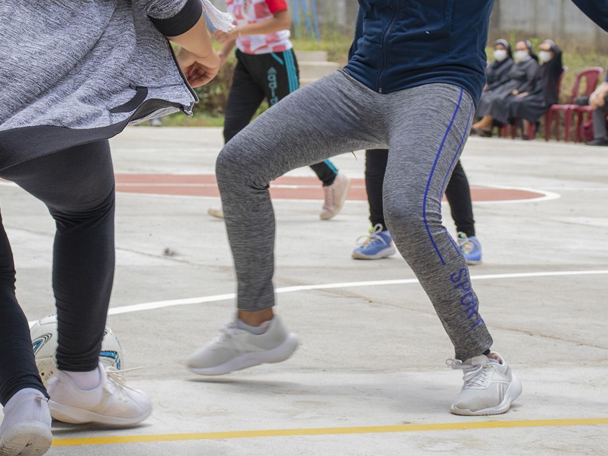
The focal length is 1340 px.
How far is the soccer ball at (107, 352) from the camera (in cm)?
372.3
